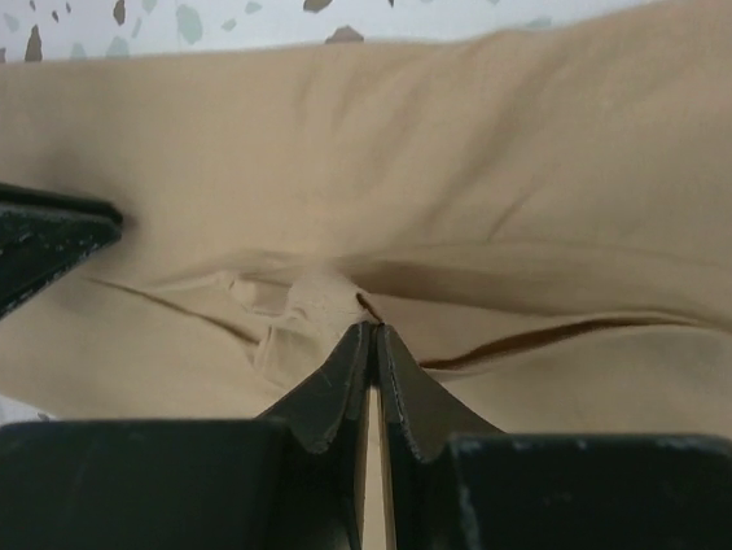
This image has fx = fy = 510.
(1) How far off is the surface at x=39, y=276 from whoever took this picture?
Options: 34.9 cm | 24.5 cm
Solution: 24.5 cm
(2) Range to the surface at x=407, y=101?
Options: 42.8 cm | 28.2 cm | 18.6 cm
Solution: 18.6 cm
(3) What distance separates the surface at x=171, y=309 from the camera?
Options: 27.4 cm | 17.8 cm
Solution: 27.4 cm
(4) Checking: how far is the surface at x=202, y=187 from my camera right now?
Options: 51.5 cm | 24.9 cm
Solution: 24.9 cm
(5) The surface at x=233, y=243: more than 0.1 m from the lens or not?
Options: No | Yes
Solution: Yes
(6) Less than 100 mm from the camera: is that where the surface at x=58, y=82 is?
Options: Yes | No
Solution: No
